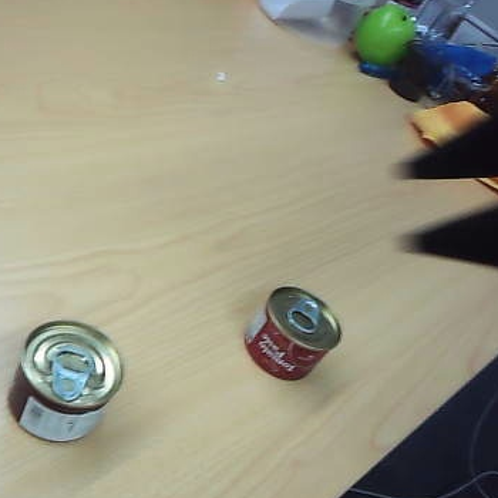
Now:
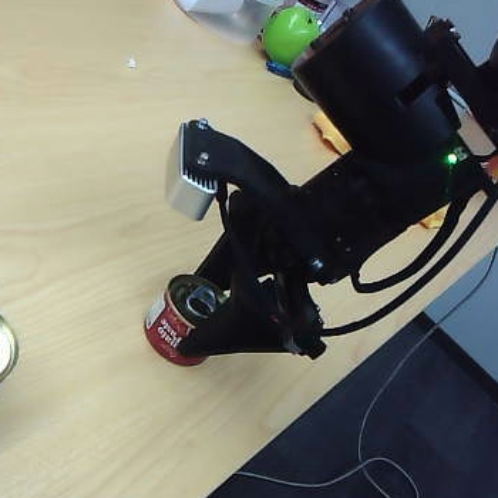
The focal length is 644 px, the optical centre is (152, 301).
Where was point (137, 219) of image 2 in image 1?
[232, 233]
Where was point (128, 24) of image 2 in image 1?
[215, 38]
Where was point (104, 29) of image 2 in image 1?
[192, 44]
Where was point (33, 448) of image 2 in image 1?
[140, 467]
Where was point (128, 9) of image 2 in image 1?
[215, 22]
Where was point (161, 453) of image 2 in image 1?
[268, 472]
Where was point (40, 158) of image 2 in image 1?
[135, 178]
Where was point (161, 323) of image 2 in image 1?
[262, 338]
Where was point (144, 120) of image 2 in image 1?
[235, 132]
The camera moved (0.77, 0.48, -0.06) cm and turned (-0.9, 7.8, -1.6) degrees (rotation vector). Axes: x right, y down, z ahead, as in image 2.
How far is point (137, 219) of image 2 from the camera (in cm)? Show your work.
In image 1: (232, 233)
Lens distortion: small
Corrected for the turn = (232, 233) rotated by (0.9, -7.8, 1.6) degrees = (146, 224)
Shift in x = 146 - 137 = 9 px, too small to triangulate
Depth by eye ≈ 54.3 cm
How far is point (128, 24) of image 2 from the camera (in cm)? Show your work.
In image 1: (215, 38)
Lens distortion: small
Corrected for the turn = (215, 38) rotated by (0.9, -7.8, 1.6) degrees = (135, 28)
Shift in x = 135 - 128 = 7 px, too small to triangulate
Depth by eye ≈ 82.3 cm
